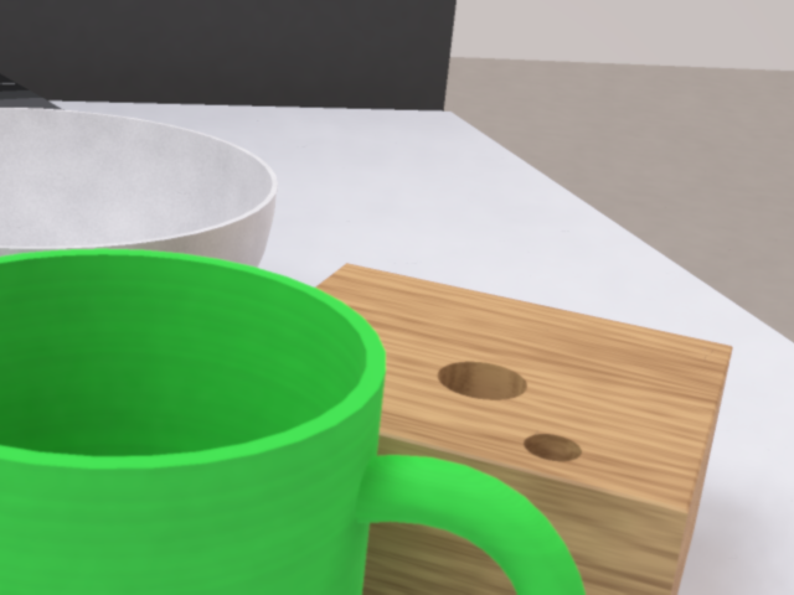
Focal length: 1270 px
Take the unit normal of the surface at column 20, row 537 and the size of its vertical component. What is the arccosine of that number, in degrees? 90°
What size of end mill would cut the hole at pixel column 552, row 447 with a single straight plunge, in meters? 0.011 m
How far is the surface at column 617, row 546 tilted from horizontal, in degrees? 90°
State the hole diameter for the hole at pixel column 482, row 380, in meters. 0.020 m
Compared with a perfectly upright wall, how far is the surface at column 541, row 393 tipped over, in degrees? 90°
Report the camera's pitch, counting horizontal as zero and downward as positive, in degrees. 21°
